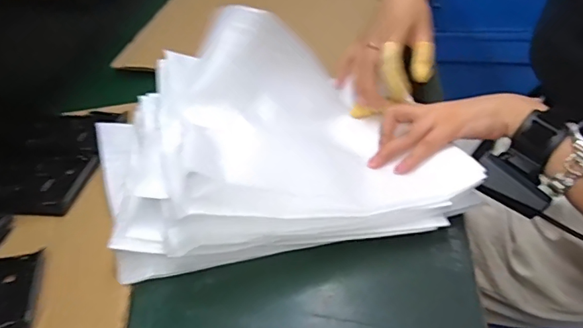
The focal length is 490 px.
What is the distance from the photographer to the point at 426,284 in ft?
1.25

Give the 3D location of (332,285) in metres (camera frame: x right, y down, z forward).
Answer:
(0.032, 0.094, 0.381)

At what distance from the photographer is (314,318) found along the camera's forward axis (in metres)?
0.36

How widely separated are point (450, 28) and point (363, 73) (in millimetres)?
1043

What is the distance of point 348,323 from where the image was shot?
360 mm

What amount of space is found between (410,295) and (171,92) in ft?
0.87

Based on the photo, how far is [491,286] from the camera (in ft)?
2.02

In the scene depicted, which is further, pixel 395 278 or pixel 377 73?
pixel 377 73

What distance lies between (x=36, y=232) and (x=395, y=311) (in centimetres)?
30.4

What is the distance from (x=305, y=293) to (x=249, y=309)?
0.147ft

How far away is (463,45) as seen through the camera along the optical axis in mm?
1427

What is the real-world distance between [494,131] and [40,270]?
0.40m

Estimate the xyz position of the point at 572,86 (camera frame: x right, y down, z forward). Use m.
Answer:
(0.321, -0.089, 0.567)

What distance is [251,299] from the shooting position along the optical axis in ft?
1.22

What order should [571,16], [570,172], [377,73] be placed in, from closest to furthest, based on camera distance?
[570,172], [377,73], [571,16]

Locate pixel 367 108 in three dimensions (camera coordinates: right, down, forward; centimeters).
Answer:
(7.7, -5.7, 50.2)

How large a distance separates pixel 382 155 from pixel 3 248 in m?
0.34

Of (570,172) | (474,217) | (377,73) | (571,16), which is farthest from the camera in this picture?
(474,217)

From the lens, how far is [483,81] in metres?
1.47

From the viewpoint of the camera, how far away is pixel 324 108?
19.11 inches

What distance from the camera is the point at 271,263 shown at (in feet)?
1.29

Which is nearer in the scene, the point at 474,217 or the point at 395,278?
the point at 395,278

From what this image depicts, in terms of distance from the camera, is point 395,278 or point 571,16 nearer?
point 395,278
